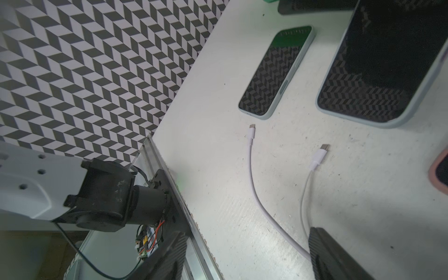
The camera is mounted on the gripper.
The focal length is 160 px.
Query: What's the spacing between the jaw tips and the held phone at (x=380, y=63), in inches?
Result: 8
